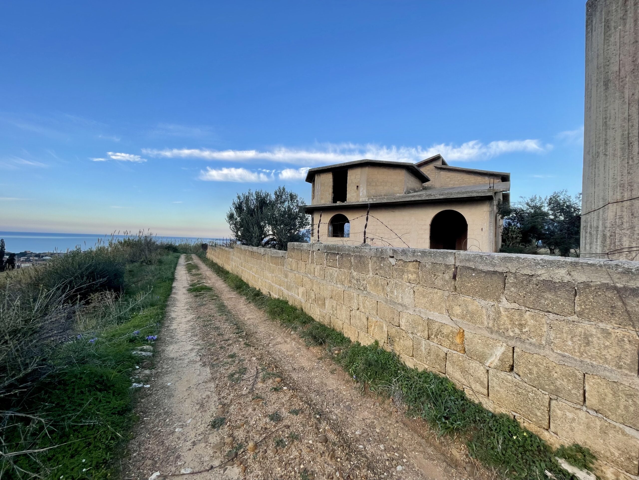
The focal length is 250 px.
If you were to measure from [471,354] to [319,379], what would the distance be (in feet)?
6.23

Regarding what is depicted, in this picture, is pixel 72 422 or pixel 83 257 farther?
pixel 83 257

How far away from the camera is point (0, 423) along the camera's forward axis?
1.93 metres

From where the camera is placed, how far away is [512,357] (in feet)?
7.10

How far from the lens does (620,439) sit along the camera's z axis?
1599 millimetres

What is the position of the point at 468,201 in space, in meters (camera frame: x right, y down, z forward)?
(5.64, -1.46, 9.38)

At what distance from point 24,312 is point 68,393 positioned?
91 cm

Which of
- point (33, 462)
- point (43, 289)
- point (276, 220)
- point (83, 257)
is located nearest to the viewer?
point (33, 462)

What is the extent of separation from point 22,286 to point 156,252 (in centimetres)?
2009

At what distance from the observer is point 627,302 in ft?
5.17

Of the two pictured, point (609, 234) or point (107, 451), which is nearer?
point (107, 451)

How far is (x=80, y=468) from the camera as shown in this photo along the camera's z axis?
1.90 m

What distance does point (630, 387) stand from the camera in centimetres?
157

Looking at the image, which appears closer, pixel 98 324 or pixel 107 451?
pixel 107 451

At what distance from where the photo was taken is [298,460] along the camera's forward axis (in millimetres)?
2082

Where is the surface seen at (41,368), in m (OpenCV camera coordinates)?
(-2.64, 1.22, 2.35)

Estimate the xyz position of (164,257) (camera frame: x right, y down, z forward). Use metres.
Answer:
(-13.98, 1.61, 22.41)

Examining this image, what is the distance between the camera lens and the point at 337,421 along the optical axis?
2553mm

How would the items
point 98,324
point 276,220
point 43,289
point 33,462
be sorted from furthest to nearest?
point 276,220
point 98,324
point 43,289
point 33,462

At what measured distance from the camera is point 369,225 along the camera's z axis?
1223cm

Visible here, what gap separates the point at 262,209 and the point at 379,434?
15.9 meters

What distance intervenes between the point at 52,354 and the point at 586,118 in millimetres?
7190

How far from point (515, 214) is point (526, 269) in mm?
15636
